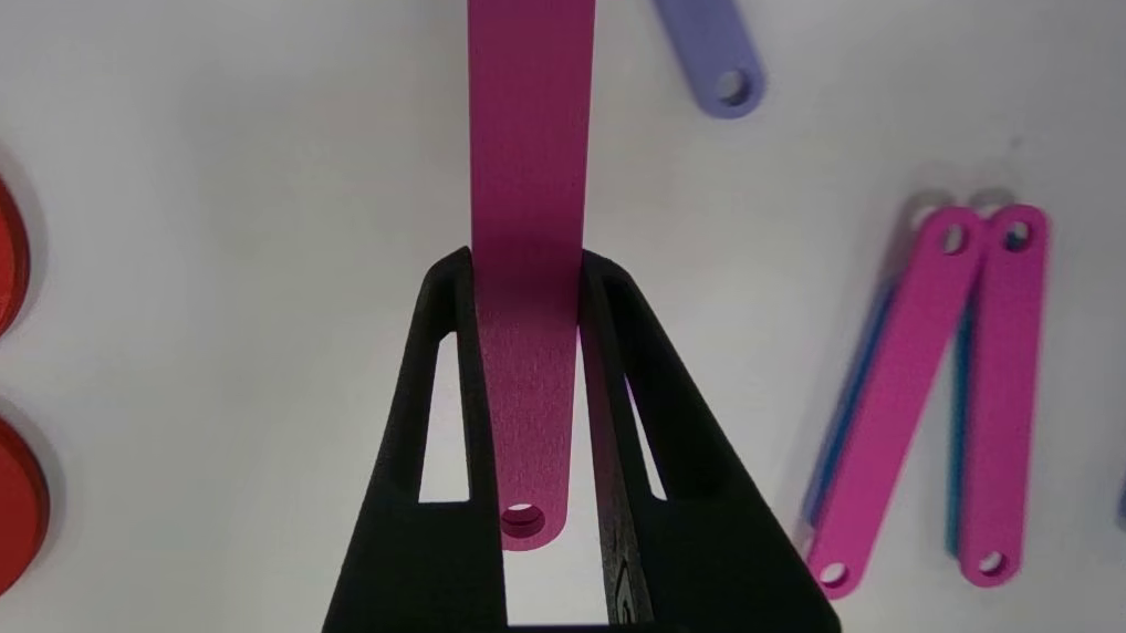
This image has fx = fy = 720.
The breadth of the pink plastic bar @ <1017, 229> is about 0.021 m.
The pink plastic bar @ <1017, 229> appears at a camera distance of 0.208 m.
